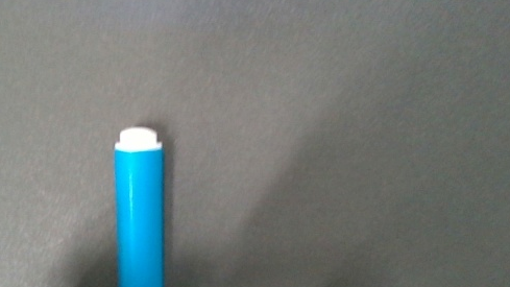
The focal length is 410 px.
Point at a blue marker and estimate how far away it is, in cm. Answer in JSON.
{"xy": [141, 280], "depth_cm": 12.9}
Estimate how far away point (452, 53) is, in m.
0.126
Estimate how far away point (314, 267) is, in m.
0.139
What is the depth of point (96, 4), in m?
0.128
